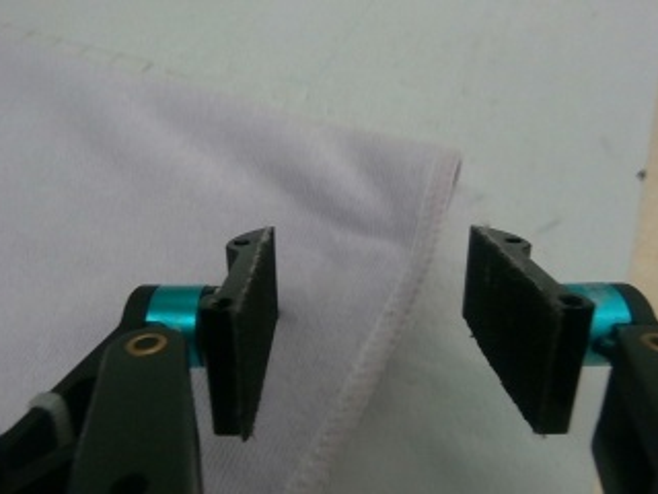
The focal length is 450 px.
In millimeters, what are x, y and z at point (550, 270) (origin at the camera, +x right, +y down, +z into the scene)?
(64, 7, 129)

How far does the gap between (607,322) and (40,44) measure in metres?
0.257

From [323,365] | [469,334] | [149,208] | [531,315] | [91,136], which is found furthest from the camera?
[91,136]

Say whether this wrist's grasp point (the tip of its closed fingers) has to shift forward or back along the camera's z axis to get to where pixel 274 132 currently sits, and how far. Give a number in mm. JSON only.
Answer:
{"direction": "forward", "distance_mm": 38}

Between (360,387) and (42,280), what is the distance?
0.100m

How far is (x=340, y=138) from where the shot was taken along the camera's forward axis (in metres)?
0.137

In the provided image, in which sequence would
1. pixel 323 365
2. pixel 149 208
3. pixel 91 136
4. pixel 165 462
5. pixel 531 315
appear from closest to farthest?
pixel 165 462, pixel 531 315, pixel 323 365, pixel 149 208, pixel 91 136

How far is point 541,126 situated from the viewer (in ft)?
0.520

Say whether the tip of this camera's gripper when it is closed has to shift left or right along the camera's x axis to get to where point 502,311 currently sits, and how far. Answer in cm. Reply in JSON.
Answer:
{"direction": "right", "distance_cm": 2.4}

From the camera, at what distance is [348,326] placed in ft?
0.330

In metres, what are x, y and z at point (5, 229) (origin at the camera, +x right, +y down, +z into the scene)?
(-0.111, -0.006, 0.152)

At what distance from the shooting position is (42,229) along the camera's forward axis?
0.148 m

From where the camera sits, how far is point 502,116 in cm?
16.3

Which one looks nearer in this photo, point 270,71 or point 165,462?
point 165,462

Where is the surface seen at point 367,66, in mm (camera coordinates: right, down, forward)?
(16, -74, 183)

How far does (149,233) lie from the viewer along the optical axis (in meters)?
0.140

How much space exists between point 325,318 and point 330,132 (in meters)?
0.064

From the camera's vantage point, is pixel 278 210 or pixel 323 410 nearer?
pixel 323 410

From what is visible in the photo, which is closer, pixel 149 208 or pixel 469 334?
pixel 469 334

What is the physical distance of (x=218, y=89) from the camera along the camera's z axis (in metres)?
0.184

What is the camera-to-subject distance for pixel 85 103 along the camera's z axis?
7.21 inches

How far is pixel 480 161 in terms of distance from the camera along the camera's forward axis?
0.153 metres

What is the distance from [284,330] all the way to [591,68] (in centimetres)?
15.9

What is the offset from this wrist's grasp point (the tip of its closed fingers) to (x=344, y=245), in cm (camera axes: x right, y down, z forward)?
(-0.4, -0.7, 0.7)

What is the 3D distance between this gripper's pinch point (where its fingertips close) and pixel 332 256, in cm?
1.0

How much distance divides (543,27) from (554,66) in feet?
0.085

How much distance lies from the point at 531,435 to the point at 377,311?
48mm
